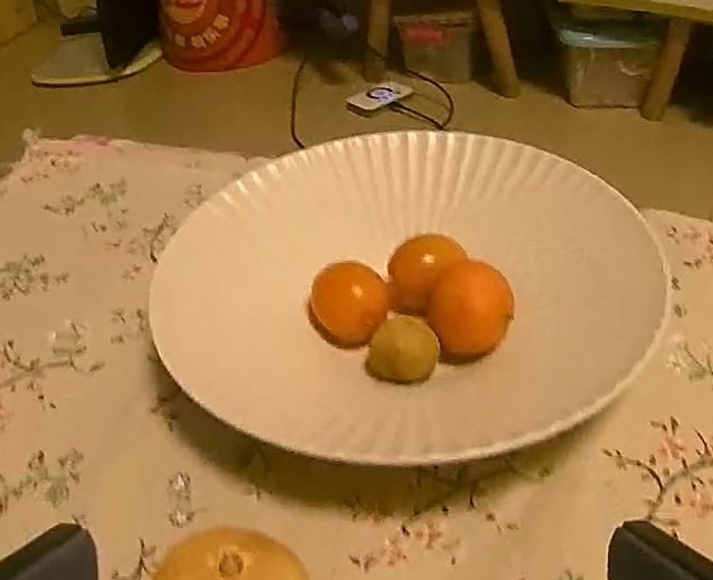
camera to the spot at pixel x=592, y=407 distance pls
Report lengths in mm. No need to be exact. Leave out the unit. 263
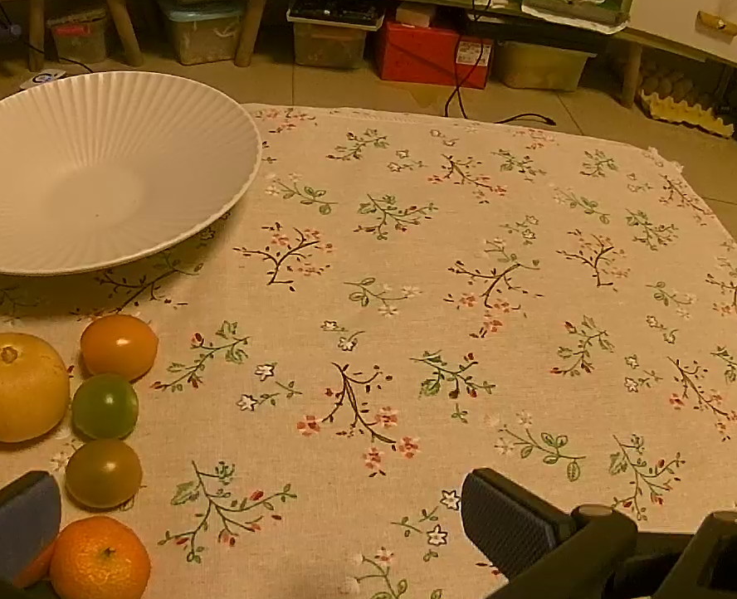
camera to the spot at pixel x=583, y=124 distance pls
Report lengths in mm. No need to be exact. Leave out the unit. 1229
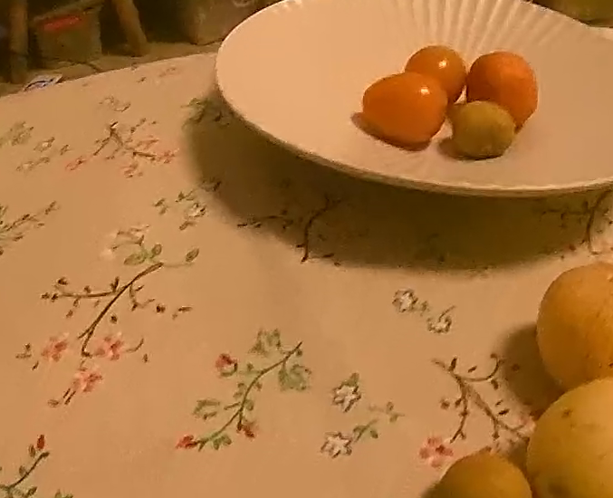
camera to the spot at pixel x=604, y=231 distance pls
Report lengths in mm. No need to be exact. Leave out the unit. 275
